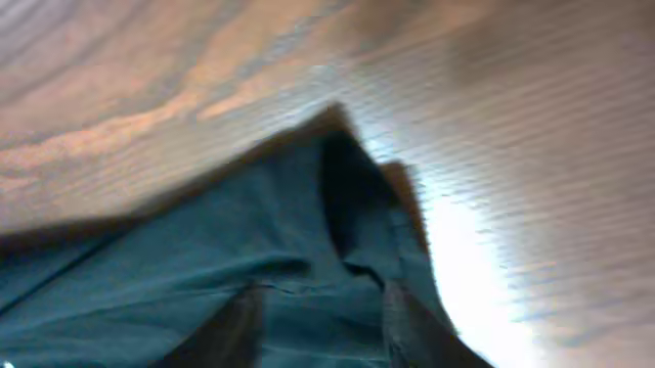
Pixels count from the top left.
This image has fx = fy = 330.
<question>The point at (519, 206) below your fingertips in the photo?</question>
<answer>No.</answer>
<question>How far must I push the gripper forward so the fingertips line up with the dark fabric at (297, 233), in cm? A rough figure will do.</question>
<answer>About 8 centimetres.</answer>
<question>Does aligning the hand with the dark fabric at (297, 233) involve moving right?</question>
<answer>No.</answer>
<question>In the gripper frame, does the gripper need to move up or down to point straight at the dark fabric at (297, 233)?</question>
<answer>Down.</answer>
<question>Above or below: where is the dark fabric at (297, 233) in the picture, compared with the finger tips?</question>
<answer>Above.</answer>
